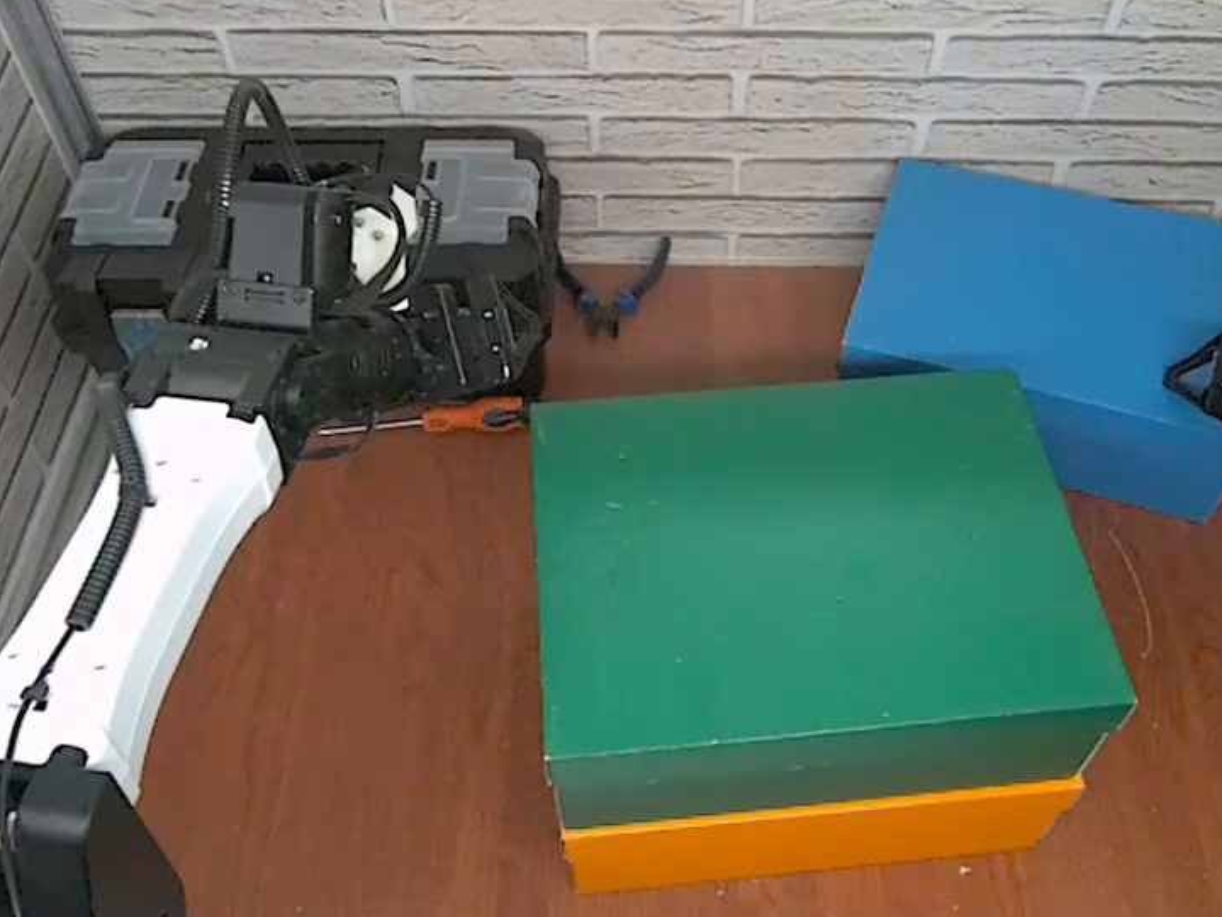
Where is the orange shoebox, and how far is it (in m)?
(606, 855), 0.783 m
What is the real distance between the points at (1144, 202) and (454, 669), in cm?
77.6
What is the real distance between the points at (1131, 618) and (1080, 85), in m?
0.476
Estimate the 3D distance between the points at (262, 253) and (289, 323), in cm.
3.8
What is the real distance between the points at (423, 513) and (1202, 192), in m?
0.805
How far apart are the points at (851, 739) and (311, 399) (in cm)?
34.5
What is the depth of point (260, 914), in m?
0.842
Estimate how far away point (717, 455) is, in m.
0.797
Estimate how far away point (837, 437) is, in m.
0.811
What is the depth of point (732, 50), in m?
1.086
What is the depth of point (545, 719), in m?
0.684
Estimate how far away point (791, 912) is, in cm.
84.7
